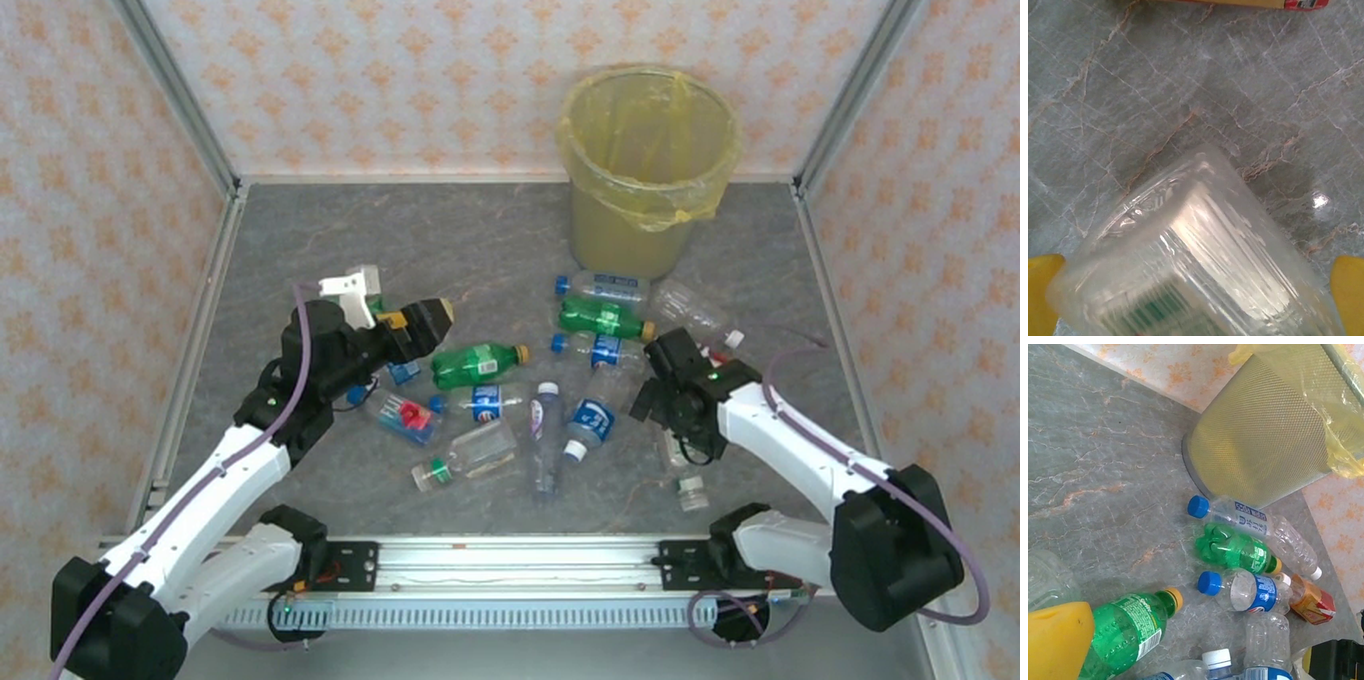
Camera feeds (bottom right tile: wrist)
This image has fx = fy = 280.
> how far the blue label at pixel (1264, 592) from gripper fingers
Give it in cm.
31.1 centimetres
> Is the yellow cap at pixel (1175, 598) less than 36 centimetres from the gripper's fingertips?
yes
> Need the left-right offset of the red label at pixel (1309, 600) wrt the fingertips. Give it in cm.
right: 14.5 centimetres
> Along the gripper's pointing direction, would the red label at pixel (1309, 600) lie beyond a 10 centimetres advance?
yes
